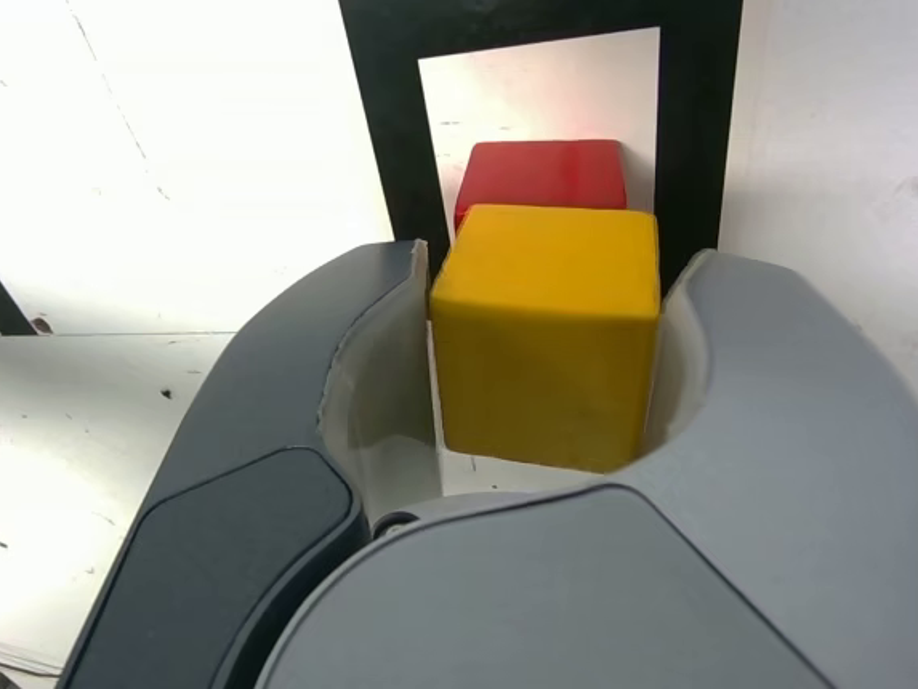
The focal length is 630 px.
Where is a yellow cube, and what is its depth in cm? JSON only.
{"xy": [547, 292], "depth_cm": 11.0}
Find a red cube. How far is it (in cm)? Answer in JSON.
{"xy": [561, 175], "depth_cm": 15.7}
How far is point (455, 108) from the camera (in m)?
0.17
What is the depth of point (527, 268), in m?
0.12
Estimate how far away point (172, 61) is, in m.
0.18
